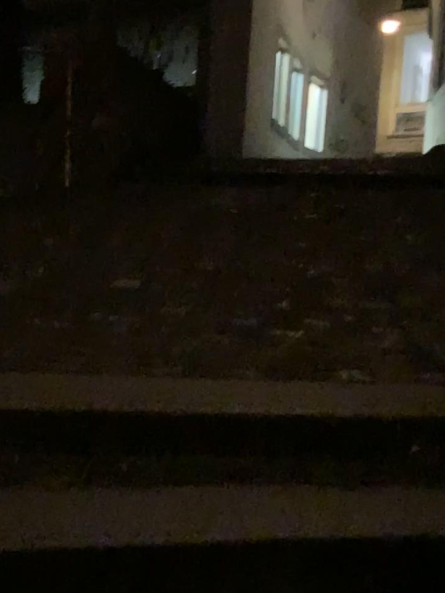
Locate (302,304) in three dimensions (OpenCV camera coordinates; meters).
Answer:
(0.26, 0.03, 3.20)

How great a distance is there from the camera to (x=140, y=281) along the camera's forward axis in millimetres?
3416

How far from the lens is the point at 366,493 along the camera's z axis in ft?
5.94

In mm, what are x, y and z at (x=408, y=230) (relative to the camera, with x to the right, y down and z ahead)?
(831, -292, 4542)

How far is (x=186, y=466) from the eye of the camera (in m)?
1.84

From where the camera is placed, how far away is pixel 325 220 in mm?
4793

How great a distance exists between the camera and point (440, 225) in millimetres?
4643

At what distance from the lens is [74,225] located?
4.44 metres

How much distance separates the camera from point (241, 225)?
460 cm

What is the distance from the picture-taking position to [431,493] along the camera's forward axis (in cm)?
184

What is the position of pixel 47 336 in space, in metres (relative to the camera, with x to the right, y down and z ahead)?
(-0.47, 0.11, 2.63)

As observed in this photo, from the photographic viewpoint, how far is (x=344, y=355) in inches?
104
